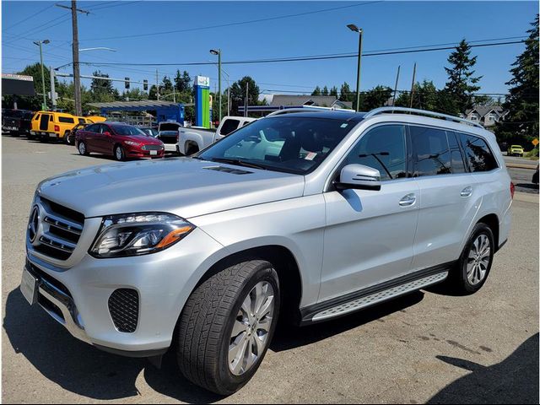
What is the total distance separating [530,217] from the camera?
10.1 metres

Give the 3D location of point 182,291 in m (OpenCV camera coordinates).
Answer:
(-0.49, 0.50, 2.48)

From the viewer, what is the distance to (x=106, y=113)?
64.9 m

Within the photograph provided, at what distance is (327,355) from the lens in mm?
3391

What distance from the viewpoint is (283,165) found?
3486 mm

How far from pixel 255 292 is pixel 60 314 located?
1.16m

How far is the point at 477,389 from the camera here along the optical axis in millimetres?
3076

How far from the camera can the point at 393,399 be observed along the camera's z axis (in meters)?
2.88

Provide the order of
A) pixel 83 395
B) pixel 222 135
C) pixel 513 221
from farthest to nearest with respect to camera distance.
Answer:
pixel 222 135, pixel 513 221, pixel 83 395

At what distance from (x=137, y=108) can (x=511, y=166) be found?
3789 centimetres

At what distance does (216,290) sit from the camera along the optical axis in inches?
102

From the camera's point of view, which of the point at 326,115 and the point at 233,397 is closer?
the point at 233,397

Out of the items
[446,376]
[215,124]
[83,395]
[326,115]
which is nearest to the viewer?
[83,395]

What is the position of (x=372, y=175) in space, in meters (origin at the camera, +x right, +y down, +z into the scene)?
(0.72, -0.19, 3.11)

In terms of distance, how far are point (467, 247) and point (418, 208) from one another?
1.18 m

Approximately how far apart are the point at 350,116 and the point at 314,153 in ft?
1.99

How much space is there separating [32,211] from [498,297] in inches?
185

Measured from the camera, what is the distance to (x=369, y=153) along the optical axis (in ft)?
12.1

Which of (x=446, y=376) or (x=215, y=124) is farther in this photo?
(x=215, y=124)

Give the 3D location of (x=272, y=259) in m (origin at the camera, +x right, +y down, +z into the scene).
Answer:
(0.02, 0.39, 3.03)

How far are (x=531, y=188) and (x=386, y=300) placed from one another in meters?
17.5

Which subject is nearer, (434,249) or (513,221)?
(434,249)

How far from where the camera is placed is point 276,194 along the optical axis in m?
2.94
